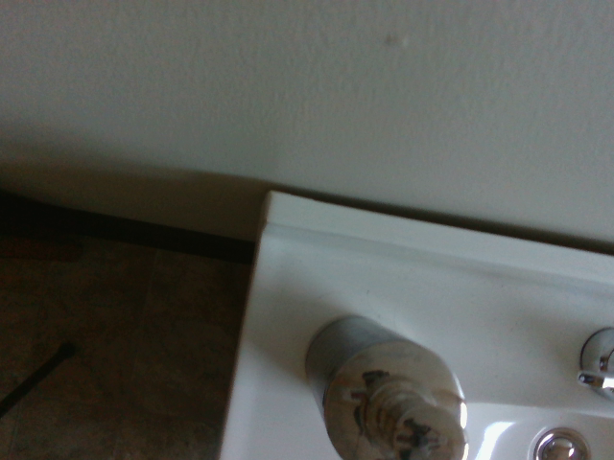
Along the camera's depth axis, how much farther is the surface at column 525, row 323 than the sanitizer located at column 394, row 407?
A: 43.4 cm
B: 28.8 cm
C: 65.4 cm
D: 19.1 cm
=> D
Report the depth value at the surface at column 504, row 308.
A: 40.7 cm
B: 28.4 cm
C: 58.5 cm
=> A
Guess how far the surface at column 151, row 339 is from the lens.
A: 122.9 cm
B: 62.4 cm
=> A
What depth would a depth sensor at the camera report for the surface at column 44, row 363?
A: 246.9 cm
B: 121.4 cm
=> B
Estimate the camera's range to the surface at column 177, row 360.
A: 123.0 cm
B: 67.0 cm
=> A
Compare the depth of the surface at column 219, row 357 and the surface at column 395, row 406; which is closer to the camera?
A: the surface at column 395, row 406
B: the surface at column 219, row 357
=> A
